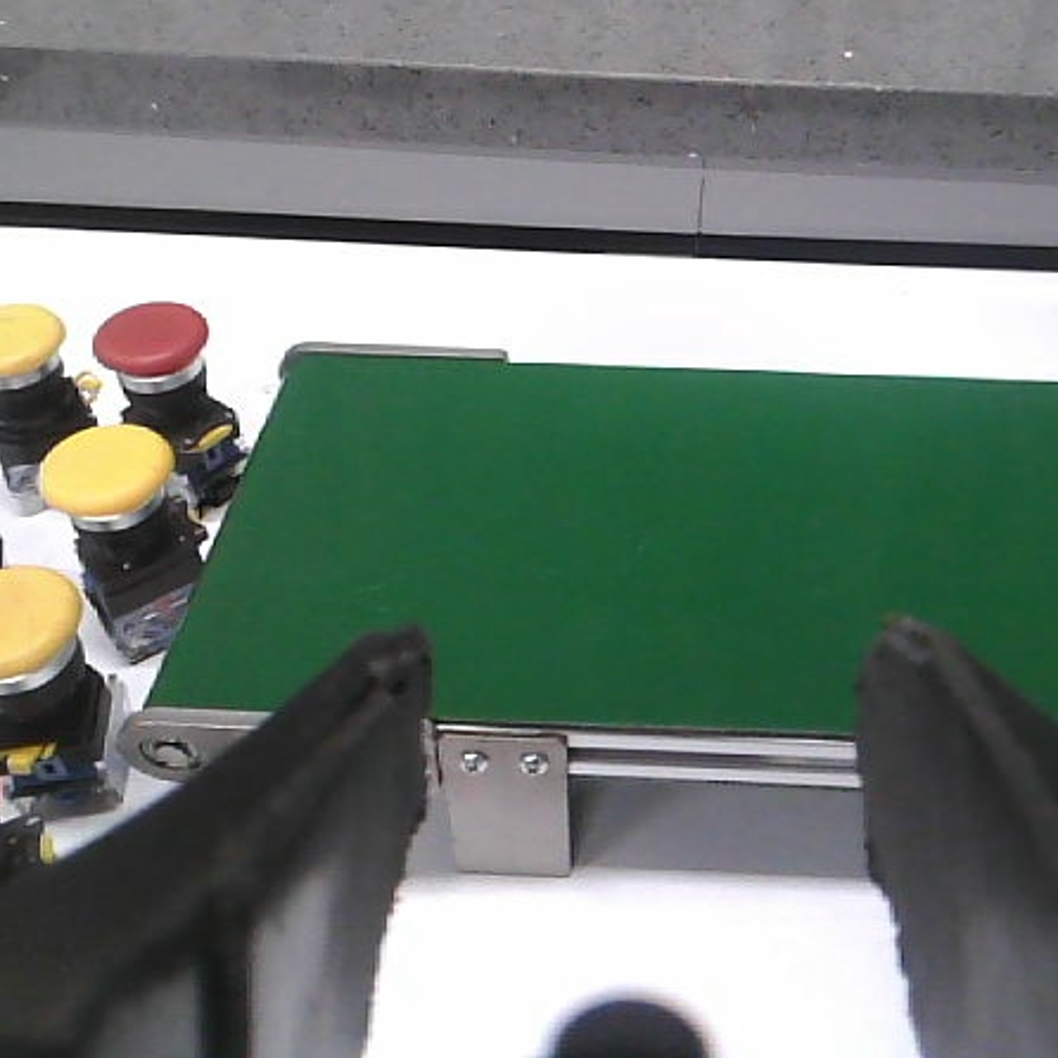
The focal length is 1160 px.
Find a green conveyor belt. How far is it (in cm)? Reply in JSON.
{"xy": [641, 549], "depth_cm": 34.5}
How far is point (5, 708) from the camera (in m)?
0.319
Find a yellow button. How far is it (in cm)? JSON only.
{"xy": [5, 625], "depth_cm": 31.2}
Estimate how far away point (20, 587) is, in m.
0.321
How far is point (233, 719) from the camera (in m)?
0.296
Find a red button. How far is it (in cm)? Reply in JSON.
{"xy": [153, 340], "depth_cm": 40.4}
